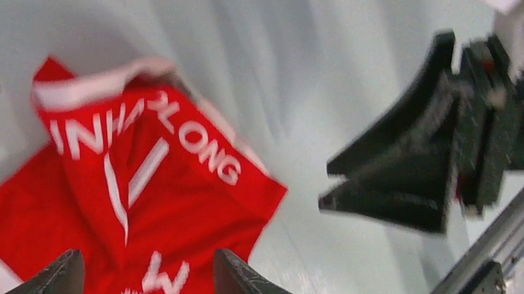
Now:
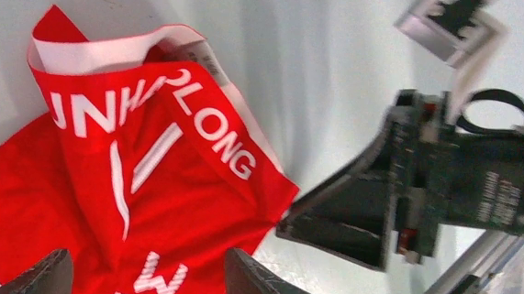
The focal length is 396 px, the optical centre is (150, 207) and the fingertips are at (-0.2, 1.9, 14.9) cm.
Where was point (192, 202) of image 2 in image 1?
[185, 207]
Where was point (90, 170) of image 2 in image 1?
[88, 185]
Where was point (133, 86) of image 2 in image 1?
[116, 109]
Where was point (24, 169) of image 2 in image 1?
[36, 189]
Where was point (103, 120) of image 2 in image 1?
[92, 141]
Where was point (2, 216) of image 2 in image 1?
[22, 228]
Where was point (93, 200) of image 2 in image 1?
[94, 210]
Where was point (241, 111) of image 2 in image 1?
[220, 124]
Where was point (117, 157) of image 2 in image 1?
[112, 172]
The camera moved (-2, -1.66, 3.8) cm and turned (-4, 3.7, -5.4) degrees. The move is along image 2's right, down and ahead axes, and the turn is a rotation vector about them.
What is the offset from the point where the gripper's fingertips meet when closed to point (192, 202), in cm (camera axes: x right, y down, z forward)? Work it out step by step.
In image 1: (185, 207)
Lens distortion: small
With the camera's turn undone = (185, 207) rotated by (4, -3.7, 5.4) degrees = (161, 181)
Disparity in x = 161 - 192 = -31 px
Pixels from centre = 161 - 150 = 11 px
Depth = (focal length * move right - pixels from centre * move ahead) / disparity = (396 * (-2) - 11 * 3.8) / (-31) = (-792 - 41.8) / (-31) = -833.8 / (-31) = 26.9 cm
Right of the camera = (x - centre x) * depth / focal length = (192 - 150) * 26.9 / 396 = 2.9 cm
Down from the camera = (y - centre y) * depth / focal length = (202 - 207) * 26.9 / 396 = -0.3 cm
Offset = (right, down, depth) - fingertips = (2.9, -0.3, 26.9) - (-0.2, 1.9, 14.9) = (3.1, -2.2, 12.0) cm
If I closed now, would that point be between the fingertips? no
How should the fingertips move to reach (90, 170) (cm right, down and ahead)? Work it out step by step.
In image 1: (88, 185)
Lens distortion: small
With the camera's turn undone = (88, 185) rotated by (4, -3.7, 5.4) degrees = (65, 150)
Disparity in x = 65 - 90 = -25 px
Pixels from centre = 65 - 150 = -85 px
Depth = (focal length * move right - pixels from centre * move ahead) / disparity = (396 * (-2) - (-85) * 3.8) / (-25) = (-792 - (-323)) / (-25) = -469 / (-25) = 18.8 cm
Right of the camera = (x - centre x) * depth / focal length = (90 - 150) * 18.8 / 396 = -2.8 cm
Down from the camera = (y - centre y) * depth / focal length = (170 - 207) * 18.8 / 396 = -1.8 cm
Offset = (right, down, depth) - fingertips = (-2.8, -1.8, 18.8) - (-0.2, 1.9, 14.9) = (-2.6, -3.7, 3.9) cm
If I closed now, would that point be between the fingertips? no
